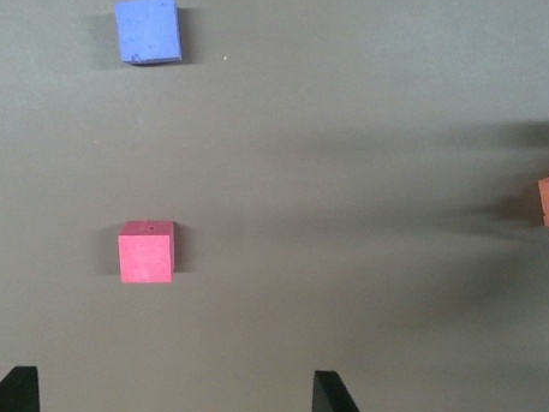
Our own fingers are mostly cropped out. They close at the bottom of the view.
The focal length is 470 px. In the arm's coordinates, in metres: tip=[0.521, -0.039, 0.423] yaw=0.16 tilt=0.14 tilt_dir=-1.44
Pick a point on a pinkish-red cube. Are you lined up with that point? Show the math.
Pinkish-red cube: at (147, 240)
Spot straight below the gripper: (198, 193)
Error right in the image ≈ -0.059 m
Error up in the image ≈ -0.044 m
Image right, in the arm's axes = (cos(yaw), sin(yaw)) = (cos(0.16), sin(0.16)) = (0.987, 0.159)
Image up, in the arm's axes = (-sin(yaw), cos(yaw)) = (-0.159, 0.987)
Move = error right × image right + error up × image up = -0.059 × (0.987, 0.159) + (-0.044) × (-0.159, 0.987) = (-0.051, -0.053) m
Target = tip + move = (0.521, -0.039) + (-0.051, -0.053) = (0.470, -0.092) m
Length of the move = √((-0.051)² + (-0.053)²) = 0.074 m
Lined up (within 0.02 m)? 0.074 ≥ 0.02, so no
